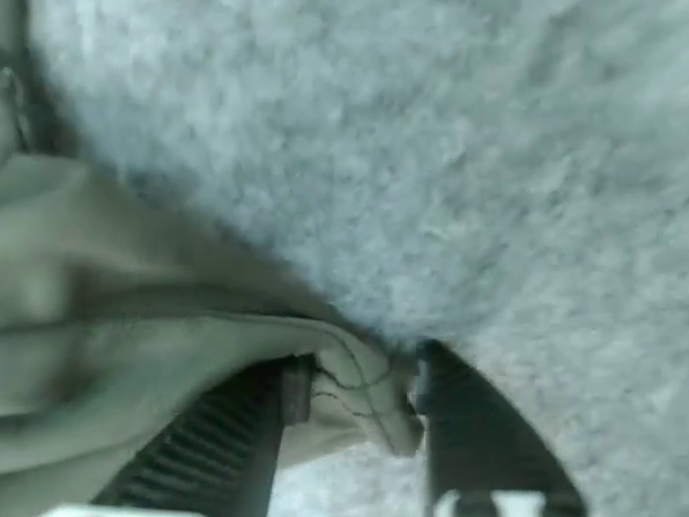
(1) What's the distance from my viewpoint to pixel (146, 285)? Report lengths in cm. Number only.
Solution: 9.5
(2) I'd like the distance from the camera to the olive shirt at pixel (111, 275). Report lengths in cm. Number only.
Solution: 9.1
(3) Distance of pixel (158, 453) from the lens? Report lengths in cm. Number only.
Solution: 8.9
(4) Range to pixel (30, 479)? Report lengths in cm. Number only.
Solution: 10.4
